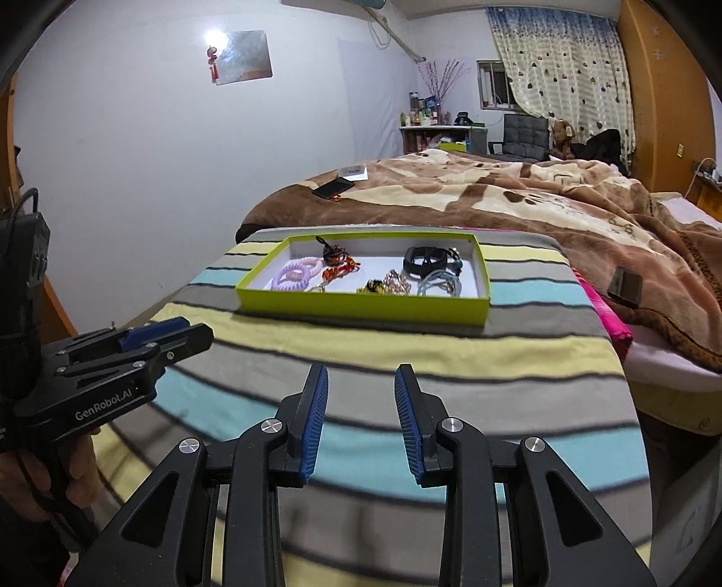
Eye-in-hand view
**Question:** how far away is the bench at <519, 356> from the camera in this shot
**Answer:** ~0.206 m.

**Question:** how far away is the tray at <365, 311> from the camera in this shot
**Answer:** ~0.271 m.

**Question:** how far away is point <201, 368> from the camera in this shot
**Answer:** ~0.247 m.

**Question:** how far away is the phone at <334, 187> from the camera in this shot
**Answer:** ~0.949 m.

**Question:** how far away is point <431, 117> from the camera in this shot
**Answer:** ~2.214 m.

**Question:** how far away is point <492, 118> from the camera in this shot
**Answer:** ~1.984 m.

